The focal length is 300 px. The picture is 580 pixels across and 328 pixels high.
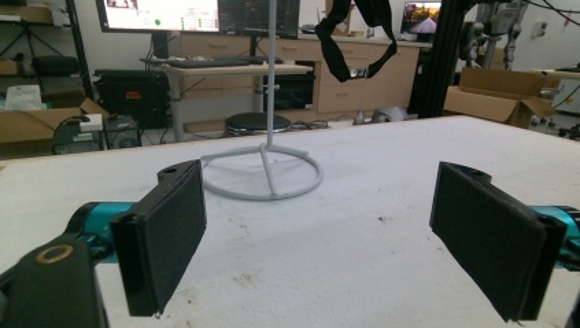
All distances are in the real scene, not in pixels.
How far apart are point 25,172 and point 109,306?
0.796 ft

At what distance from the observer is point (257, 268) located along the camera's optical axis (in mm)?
195

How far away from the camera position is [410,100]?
3.086 m

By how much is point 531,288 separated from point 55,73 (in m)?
3.148

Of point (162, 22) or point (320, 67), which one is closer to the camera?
point (162, 22)

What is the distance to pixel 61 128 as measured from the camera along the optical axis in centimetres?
141.1

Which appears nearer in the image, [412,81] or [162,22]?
[162,22]

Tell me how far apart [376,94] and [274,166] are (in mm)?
2721

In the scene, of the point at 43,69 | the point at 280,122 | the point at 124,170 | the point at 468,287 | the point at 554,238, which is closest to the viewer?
the point at 554,238

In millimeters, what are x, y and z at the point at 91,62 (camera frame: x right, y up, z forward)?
(-1747, 892, 2594)

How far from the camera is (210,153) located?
0.386 m

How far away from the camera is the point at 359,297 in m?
0.176

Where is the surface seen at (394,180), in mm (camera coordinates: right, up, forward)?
(116, -18, 330)

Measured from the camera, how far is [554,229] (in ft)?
0.194

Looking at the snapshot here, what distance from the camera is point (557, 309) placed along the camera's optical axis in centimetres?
17.3

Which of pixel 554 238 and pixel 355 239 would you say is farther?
pixel 355 239

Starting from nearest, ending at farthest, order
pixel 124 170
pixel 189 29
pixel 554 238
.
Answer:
pixel 554 238 < pixel 124 170 < pixel 189 29

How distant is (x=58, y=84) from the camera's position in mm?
2494

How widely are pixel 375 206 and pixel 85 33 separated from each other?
309.0 cm

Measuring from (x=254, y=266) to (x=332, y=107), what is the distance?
2.583 m

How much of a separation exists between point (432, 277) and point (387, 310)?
0.046 m

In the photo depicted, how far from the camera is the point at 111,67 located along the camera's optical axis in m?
2.660

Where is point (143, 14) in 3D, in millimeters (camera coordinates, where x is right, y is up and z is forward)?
(-722, 737, 1455)
